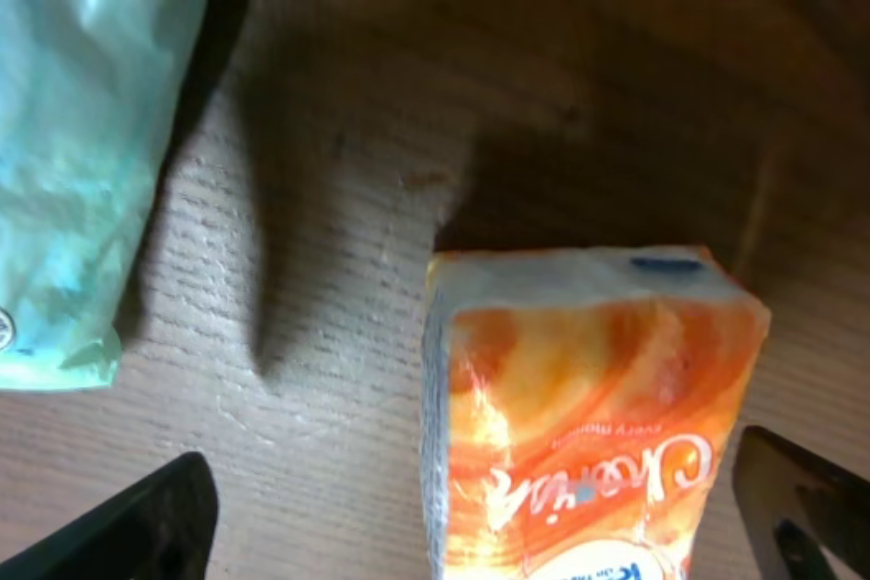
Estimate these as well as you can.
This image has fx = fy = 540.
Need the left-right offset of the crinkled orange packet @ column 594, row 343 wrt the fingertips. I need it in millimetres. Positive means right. +20
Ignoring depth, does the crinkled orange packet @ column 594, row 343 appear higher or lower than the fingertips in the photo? higher
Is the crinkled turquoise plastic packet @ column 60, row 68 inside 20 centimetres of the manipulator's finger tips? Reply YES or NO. YES
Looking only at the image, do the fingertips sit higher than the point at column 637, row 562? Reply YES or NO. YES
